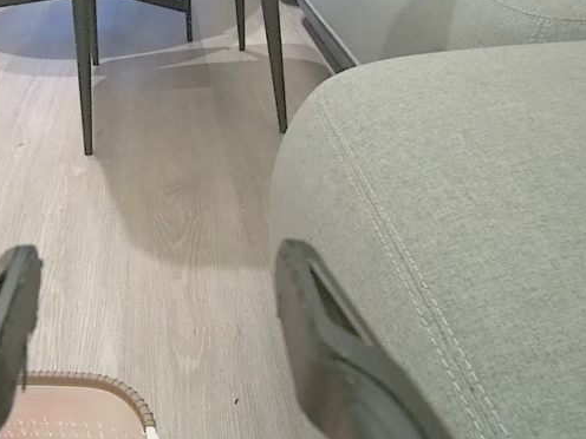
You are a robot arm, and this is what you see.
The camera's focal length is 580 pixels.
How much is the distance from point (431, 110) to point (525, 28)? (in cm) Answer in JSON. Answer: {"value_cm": 31.8}
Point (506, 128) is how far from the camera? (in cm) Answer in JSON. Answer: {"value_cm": 43.0}
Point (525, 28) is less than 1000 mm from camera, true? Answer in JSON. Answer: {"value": true}
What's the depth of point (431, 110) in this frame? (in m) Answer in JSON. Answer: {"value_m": 0.460}
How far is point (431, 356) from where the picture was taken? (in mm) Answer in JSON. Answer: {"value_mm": 327}
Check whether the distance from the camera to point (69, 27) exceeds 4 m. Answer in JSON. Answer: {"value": false}
